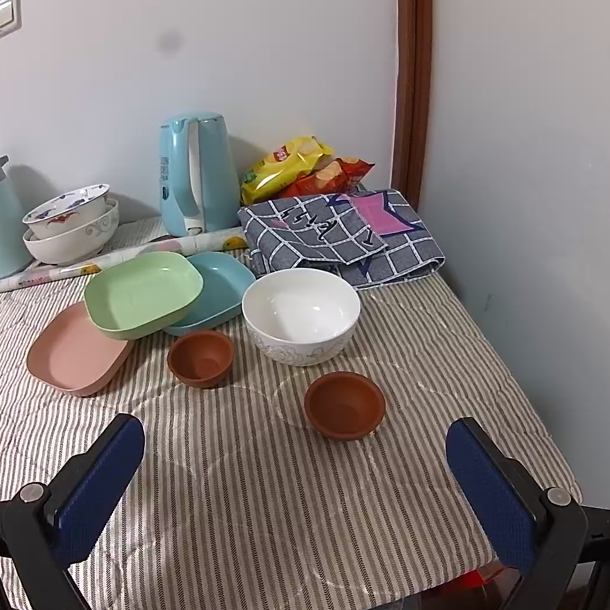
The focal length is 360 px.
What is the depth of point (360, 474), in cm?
28.4
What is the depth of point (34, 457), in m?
0.28
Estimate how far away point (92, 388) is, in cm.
33.1
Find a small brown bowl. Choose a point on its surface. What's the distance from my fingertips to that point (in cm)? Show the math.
Where the fingertips would meet: at (298, 414), depth: about 12.9 cm
Small brown bowl: at (345, 405), depth: about 32.4 cm
Ahead = object depth - fingertip depth = 32.4 - 12.9 = 19.5 cm
Right of the fingertips: about 4.5 cm
Down from the fingertips: about 4.6 cm
Straight-line distance = sqrt(ahead^2 + right^2 + down^2) = sqrt(19.5^2 + 4.5^2 + 4.6^2) = 20.5 cm
